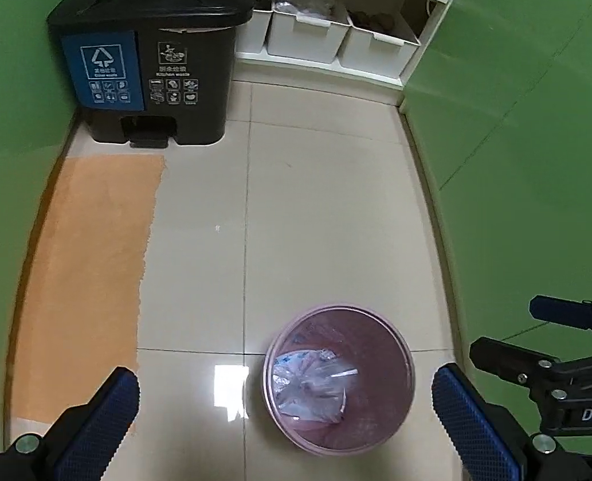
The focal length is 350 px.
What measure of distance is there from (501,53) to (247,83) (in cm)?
69.6

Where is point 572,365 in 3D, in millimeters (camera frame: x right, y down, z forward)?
(138, 57, 126)

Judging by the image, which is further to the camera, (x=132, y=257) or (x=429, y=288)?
(x=429, y=288)

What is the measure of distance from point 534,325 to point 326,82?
85.5 centimetres

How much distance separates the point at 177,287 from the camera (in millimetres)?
649

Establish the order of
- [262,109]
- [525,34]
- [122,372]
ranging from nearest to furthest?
1. [122,372]
2. [525,34]
3. [262,109]

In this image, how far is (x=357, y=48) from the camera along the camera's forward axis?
0.895 metres

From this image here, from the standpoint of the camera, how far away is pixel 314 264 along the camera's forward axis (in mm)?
734

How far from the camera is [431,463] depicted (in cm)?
57.7

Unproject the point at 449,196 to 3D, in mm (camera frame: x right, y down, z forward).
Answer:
(363, -109, 782)

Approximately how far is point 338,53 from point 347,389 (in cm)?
89.0

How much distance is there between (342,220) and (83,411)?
0.751m

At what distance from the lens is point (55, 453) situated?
2.21 inches

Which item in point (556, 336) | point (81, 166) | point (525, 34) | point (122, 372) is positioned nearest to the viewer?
point (122, 372)

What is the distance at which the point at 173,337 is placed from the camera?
602 mm

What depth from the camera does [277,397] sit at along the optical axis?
1.805 ft

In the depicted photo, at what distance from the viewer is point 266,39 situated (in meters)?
0.872

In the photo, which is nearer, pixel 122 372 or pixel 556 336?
pixel 122 372

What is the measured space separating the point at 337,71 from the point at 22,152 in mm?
845

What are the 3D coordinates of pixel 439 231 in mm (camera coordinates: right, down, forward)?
(359, -26, 832)

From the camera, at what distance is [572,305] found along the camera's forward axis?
0.194m

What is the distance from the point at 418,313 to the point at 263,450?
1.423ft

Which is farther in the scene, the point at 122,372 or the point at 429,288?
the point at 429,288
